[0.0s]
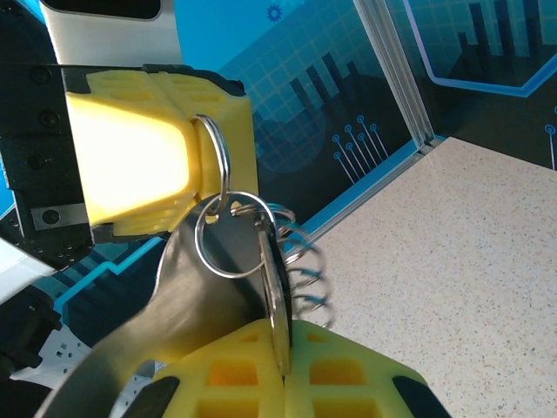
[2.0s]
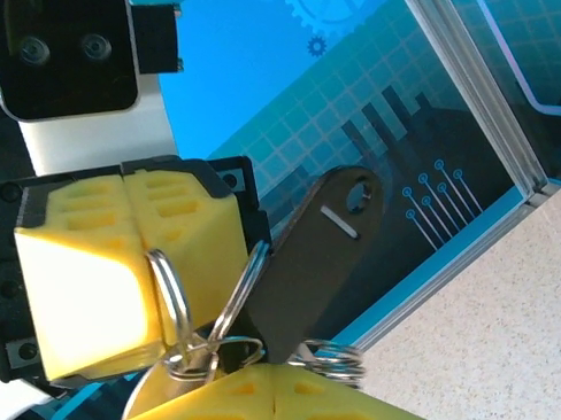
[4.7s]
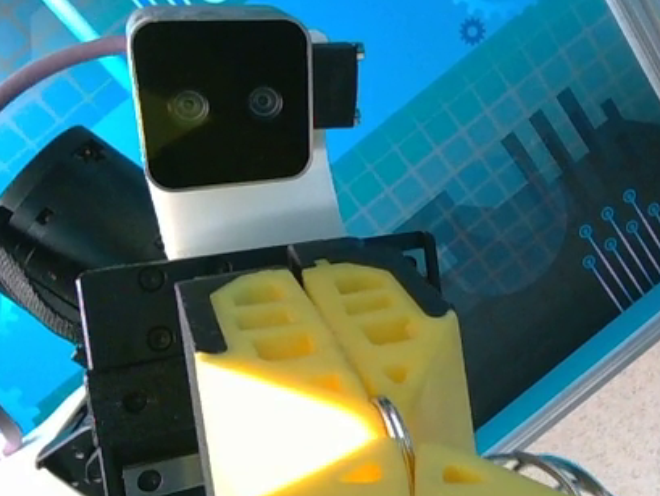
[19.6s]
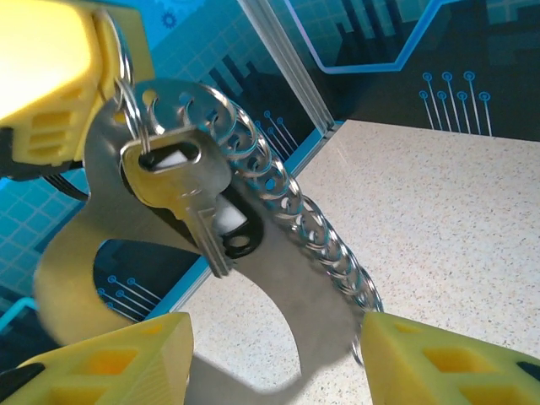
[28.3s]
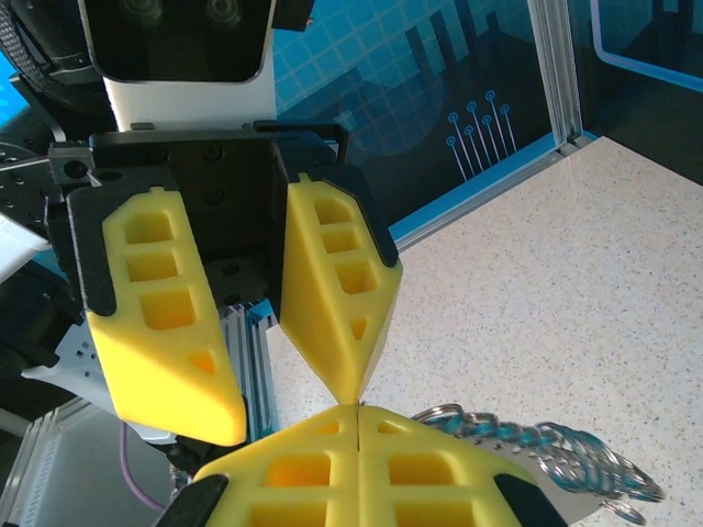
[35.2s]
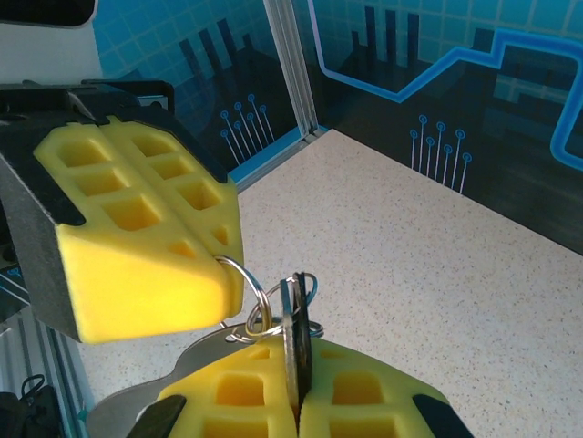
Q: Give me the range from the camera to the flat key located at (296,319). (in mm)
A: 68
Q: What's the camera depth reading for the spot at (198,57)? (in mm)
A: 688
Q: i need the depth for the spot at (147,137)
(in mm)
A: 107
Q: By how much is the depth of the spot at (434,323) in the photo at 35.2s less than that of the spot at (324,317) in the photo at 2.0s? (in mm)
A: 323
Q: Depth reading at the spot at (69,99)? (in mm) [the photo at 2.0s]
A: 141
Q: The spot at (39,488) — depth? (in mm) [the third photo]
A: 331
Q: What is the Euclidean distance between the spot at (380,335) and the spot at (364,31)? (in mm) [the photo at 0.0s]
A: 604
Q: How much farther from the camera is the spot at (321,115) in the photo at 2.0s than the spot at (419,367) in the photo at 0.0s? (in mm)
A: 252
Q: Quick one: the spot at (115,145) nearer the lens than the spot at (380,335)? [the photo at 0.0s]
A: Yes
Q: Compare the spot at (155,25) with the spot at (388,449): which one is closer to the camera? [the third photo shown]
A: spot at (388,449)
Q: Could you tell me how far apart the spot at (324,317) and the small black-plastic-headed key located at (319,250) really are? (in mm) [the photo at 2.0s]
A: 776
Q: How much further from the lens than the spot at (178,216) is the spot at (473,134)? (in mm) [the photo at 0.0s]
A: 612
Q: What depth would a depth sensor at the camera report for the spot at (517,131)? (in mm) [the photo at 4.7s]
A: 739
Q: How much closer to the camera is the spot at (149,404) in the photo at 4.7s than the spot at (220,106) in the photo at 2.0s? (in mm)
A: 524
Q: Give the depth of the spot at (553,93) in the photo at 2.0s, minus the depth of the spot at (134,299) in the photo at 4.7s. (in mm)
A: 482
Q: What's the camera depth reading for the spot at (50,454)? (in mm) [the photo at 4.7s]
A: 297
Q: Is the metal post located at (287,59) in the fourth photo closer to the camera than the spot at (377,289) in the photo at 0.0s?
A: No
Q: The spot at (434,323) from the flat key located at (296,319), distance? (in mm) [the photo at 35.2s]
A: 508
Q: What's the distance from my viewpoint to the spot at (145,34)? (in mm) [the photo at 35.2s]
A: 614
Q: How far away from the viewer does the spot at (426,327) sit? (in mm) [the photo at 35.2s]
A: 514
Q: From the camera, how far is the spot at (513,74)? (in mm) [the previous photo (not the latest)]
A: 737
